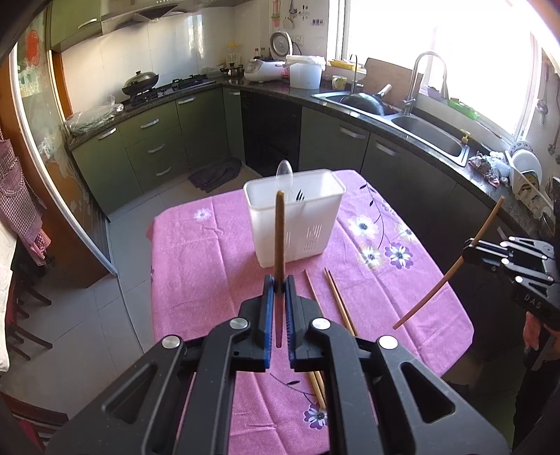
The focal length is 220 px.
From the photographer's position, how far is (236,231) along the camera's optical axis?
18.06 inches

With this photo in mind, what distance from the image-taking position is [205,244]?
434mm

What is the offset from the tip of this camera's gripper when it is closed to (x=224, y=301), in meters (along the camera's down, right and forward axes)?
(0.090, -0.093, 0.222)

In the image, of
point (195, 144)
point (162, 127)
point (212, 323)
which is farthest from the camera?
point (195, 144)

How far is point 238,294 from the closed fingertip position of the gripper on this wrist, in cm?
25.4

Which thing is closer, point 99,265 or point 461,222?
point 461,222

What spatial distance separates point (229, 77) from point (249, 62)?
42.9cm

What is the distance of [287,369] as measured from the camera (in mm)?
277

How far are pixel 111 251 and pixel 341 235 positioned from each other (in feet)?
5.186

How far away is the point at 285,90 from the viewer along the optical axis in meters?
1.052

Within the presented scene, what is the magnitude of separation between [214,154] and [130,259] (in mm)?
1152

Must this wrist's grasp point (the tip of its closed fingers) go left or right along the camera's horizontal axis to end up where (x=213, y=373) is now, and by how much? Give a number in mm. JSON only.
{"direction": "left", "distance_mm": 19}

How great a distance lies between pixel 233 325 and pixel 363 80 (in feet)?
4.865

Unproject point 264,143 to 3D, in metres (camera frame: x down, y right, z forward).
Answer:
(-0.598, -0.099, 1.417)

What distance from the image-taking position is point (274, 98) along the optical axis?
107.9cm

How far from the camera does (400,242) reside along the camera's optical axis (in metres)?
0.438

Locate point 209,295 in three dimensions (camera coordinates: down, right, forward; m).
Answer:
(0.118, -0.122, 0.358)

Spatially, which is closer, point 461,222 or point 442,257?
point 461,222

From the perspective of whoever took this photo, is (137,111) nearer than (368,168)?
No

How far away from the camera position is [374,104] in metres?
0.870

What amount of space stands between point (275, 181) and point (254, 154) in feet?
4.519

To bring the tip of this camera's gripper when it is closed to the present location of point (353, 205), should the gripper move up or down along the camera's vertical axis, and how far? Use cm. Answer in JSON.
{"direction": "up", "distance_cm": 9.4}

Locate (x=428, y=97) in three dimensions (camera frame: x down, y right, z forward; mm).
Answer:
(-750, 858, 826)

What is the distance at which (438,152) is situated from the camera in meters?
0.601

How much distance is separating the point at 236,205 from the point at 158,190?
4.962 ft

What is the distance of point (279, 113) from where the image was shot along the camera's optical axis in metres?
1.124

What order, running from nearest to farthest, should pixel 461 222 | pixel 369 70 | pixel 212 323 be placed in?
pixel 212 323, pixel 461 222, pixel 369 70
